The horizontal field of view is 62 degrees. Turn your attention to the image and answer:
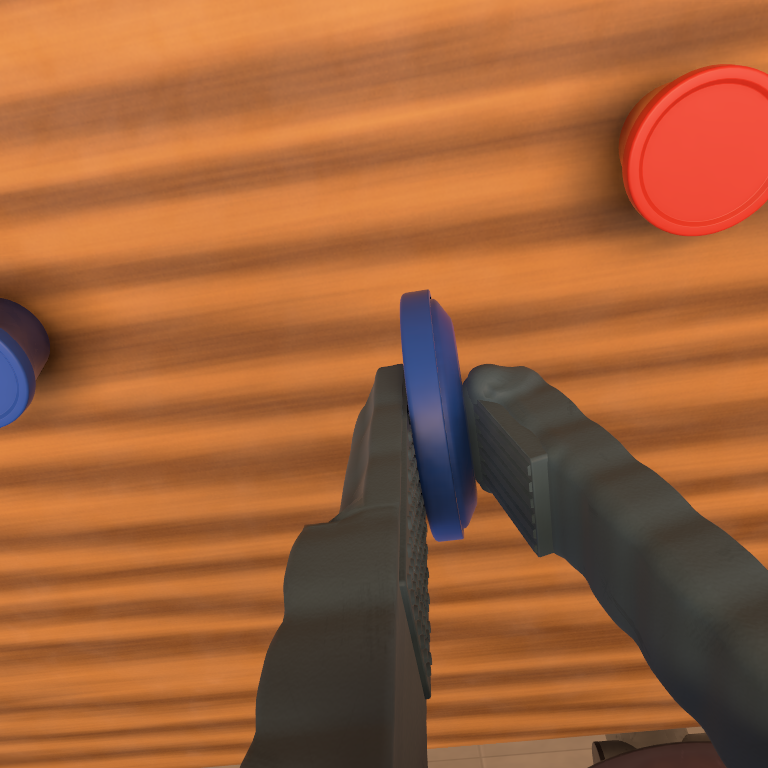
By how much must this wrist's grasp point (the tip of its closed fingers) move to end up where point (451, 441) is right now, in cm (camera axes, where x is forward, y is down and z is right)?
(-3.3, 0.7, 0.7)

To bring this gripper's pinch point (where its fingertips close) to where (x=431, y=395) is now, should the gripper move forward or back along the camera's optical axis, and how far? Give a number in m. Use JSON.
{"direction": "back", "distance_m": 0.036}

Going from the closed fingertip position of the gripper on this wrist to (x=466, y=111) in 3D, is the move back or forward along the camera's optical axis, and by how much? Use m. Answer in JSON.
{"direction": "forward", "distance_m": 0.123}

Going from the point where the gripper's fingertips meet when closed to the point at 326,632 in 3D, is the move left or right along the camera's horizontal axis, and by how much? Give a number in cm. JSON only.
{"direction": "left", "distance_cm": 2.1}

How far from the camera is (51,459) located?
1.463 feet

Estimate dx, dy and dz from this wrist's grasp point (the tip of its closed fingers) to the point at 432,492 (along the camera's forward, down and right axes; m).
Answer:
(-0.031, 0.021, 0.002)

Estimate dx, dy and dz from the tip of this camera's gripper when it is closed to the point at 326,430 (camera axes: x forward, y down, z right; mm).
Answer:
(226, 23, -50)

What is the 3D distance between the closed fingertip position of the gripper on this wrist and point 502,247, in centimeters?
19.0

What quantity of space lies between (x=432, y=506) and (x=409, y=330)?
0.049 m

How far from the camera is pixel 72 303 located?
385 millimetres

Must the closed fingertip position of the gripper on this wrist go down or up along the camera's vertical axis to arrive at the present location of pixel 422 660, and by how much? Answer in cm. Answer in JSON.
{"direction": "down", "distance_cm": 4.7}

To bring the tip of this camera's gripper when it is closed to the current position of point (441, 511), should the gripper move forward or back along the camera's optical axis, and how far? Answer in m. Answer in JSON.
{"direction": "back", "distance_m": 0.027}

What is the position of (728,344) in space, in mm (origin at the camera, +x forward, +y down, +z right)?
(391, -24, 212)

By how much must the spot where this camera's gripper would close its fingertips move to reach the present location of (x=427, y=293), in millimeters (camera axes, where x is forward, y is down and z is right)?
(-11, -36, 2)

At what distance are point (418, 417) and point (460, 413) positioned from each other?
1.4 centimetres

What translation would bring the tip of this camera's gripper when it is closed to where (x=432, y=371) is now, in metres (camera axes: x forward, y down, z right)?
(-0.034, -0.012, 0.002)

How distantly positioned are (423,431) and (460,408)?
1.4 centimetres

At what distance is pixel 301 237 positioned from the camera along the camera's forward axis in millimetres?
361

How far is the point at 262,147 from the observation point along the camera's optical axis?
1.105 feet

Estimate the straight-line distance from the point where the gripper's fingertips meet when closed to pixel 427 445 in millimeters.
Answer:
36
